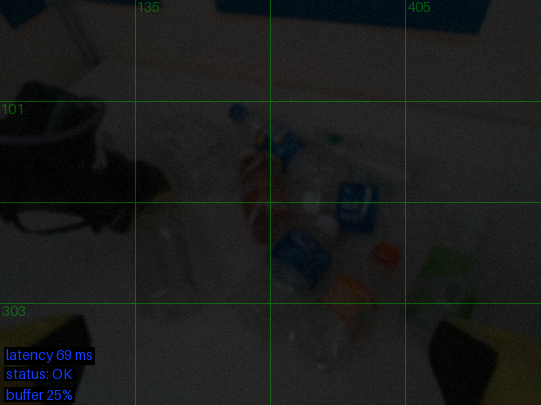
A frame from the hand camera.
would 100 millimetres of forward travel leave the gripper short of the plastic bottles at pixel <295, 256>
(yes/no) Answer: Yes.
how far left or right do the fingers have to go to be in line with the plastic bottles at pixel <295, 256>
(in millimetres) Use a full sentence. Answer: Centering the tool tip on the plastic bottles at pixel <295, 256> calls for a sideways translation of 42 millimetres right.
